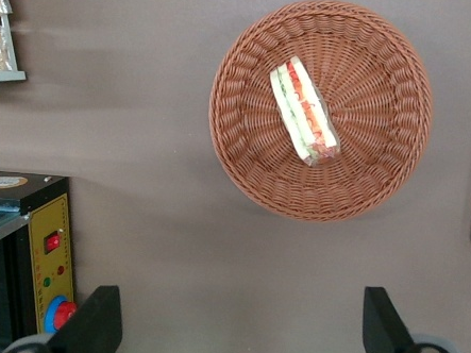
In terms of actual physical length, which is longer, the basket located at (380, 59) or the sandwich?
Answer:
basket
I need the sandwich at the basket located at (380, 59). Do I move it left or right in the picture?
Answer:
right
